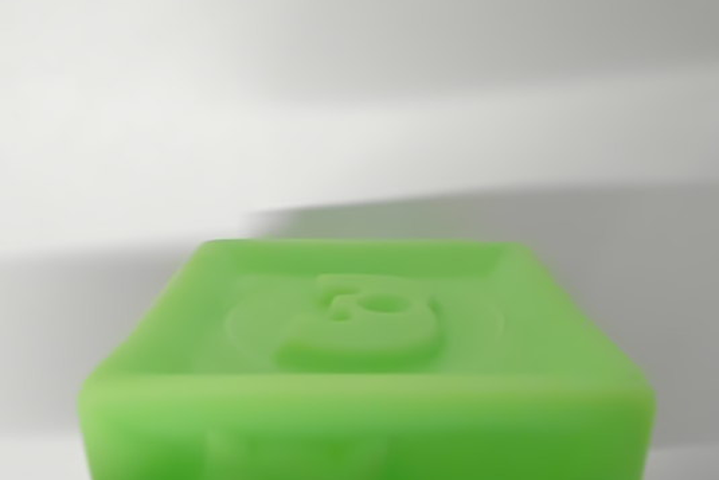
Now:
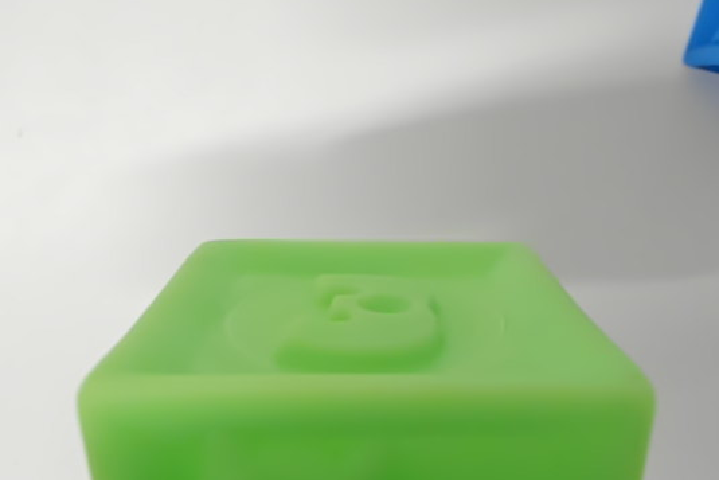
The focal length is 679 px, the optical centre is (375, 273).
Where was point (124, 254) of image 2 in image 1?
[258, 167]
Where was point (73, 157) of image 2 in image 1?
out of view
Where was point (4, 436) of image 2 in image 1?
[15, 441]
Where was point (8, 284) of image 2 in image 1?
[57, 195]
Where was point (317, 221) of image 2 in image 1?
[587, 148]
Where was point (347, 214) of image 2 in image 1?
[639, 142]
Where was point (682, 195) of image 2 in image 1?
out of view
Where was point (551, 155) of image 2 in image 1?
out of view
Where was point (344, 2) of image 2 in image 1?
out of view
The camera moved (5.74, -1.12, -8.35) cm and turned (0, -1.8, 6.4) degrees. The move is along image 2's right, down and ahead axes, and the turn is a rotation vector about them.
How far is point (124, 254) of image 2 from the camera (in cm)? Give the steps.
Same point in image 1: (258, 167)
Lens distortion: small
With the camera's turn undone = (258, 167) rotated by (0, 1.8, -6.4) degrees = (269, 180)
Disparity in x = 269 - 124 = 145 px
Pixels from centre = 269 - 375 = -106 px
Depth = (focal length × move right - pixels from centre × move ahead) / disparity = (679 × 5.74 - (-106) × (-8.35)) / 145 = (3897.46 - 885.1) / 145 = 3012.36 / 145 = 20.8 cm
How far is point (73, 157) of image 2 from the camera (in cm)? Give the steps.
Same point in image 1: out of view, so can't triangulate
Estimated depth ≈ 20.1 cm
